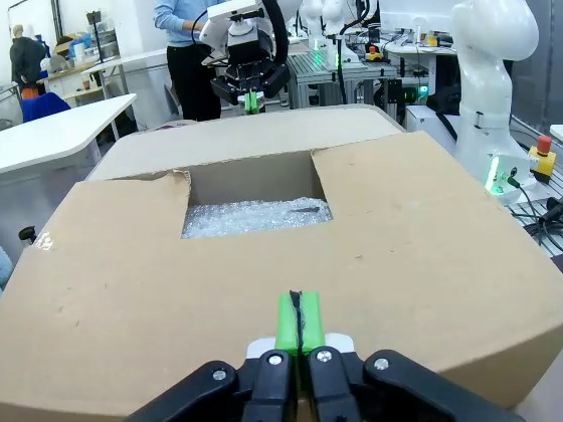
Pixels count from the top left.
Q: What's the distance to the spot at (165, 306) from the camera position? Reply in plain English.
A: The spot at (165, 306) appears at a camera distance of 7.1 inches.
Q: What depth does the camera see the spot at (206, 321) at? Reply in plain English.
A: Looking through the camera, the spot at (206, 321) is about 6.7 inches away.
Q: Work out how far the spot at (53, 406) is from the spot at (523, 364). Reply in plain English.
A: Taking depth into account, the spot at (53, 406) and the spot at (523, 364) are 9.1 inches apart.
Q: Length of the straight line joining the spot at (318, 406) and the spot at (77, 360)? Reply in plain English.
A: The vector from the spot at (318, 406) to the spot at (77, 360) has a length of 5.1 inches.
Q: distance camera the spot at (523, 364)
Reply in plain English.
A: Along the camera's viewing axis, the spot at (523, 364) is 5.9 inches out.
Q: In this picture, how far from the camera is the spot at (246, 207)? Reply in plain English.
A: The z-distance from the camera to the spot at (246, 207) is 12.7 inches.
